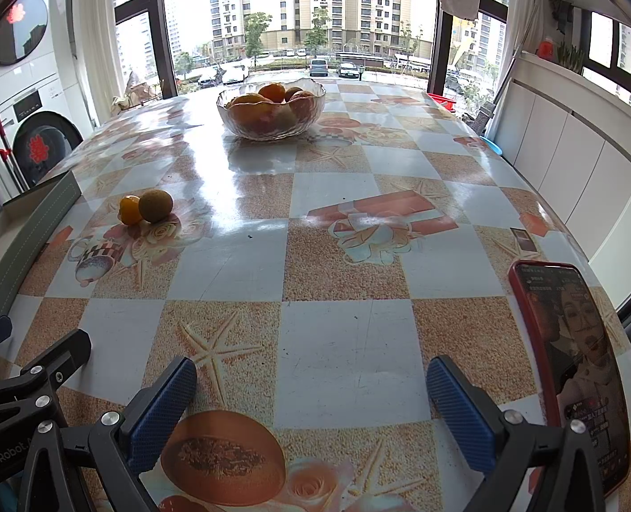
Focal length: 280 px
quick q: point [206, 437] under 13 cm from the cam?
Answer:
yes
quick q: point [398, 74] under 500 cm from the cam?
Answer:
yes
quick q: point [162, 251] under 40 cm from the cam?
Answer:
yes
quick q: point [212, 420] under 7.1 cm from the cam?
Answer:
no
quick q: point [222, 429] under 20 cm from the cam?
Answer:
yes
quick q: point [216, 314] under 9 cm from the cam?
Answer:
no
